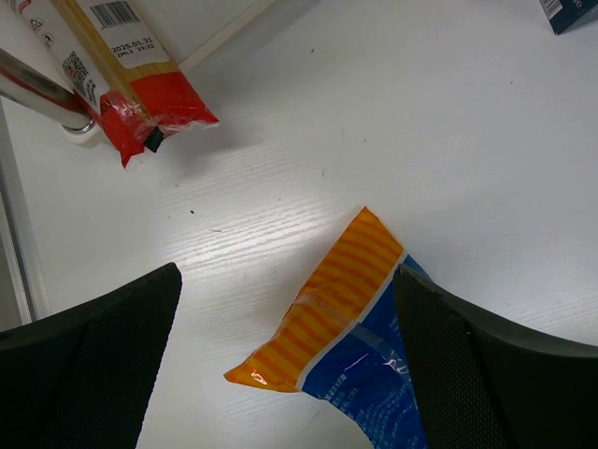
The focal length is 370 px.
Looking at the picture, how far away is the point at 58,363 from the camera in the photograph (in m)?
0.07

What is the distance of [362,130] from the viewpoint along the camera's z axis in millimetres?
350

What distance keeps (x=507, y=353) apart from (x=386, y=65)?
13.47 inches

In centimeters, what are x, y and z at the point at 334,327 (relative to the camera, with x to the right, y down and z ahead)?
(2.6, 7.4, 27.0)

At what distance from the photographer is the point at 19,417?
66 millimetres

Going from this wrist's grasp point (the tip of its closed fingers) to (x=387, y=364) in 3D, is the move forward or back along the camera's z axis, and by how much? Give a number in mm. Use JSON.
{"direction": "forward", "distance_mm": 107}

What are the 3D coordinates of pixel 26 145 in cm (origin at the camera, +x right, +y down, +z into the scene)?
(-26.8, -8.1, 35.7)

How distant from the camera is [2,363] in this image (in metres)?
0.06

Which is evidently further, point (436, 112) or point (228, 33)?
point (436, 112)

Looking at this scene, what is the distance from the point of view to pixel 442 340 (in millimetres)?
94

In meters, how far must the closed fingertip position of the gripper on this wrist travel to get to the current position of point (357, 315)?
0.14

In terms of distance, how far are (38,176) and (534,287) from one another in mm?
487

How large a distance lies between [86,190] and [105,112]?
5.16 inches

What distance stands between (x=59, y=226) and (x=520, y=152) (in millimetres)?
448

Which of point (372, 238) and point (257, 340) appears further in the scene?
point (257, 340)

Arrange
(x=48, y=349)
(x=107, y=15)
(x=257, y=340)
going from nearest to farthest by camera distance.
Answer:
(x=48, y=349) → (x=107, y=15) → (x=257, y=340)

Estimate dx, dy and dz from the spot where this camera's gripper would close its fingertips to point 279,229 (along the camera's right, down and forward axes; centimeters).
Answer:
(-1.2, -1.5, 19.8)

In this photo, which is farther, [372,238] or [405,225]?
[405,225]

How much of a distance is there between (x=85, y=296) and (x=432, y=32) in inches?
16.51

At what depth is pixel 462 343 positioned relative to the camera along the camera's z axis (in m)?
0.08

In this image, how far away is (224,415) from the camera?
0.34m

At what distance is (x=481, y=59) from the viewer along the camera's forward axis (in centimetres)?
35.0

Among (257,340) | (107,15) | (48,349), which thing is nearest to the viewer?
(48,349)

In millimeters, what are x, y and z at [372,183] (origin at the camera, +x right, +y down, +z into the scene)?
(69, -42, 347)

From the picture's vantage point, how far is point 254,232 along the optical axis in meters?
0.35

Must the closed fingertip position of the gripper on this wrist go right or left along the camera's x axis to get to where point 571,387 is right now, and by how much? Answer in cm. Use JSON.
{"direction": "right", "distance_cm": 4.4}

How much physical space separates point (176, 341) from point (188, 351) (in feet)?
0.05
